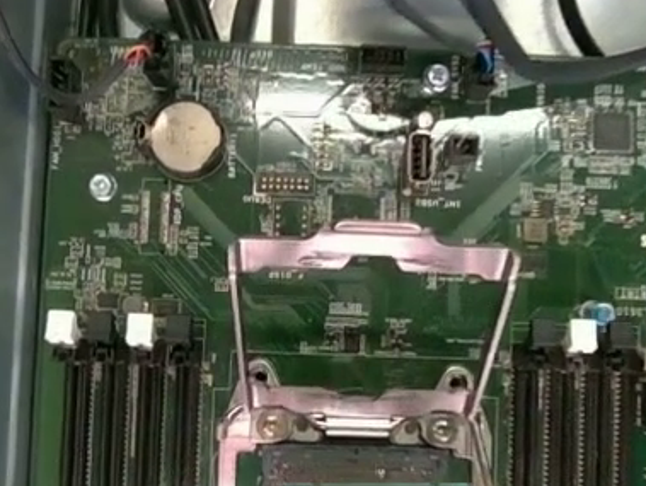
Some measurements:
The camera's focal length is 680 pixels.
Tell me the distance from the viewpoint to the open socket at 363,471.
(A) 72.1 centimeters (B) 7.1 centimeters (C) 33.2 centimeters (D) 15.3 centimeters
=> D
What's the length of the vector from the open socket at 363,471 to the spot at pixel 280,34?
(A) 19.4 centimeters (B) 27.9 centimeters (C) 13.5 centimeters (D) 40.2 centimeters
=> C
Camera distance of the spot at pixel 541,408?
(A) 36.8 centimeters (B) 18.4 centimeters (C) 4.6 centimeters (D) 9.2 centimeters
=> B
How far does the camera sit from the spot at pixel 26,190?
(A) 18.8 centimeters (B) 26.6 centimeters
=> A
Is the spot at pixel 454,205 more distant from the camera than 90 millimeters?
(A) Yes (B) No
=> A
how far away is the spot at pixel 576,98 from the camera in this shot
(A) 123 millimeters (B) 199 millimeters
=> B
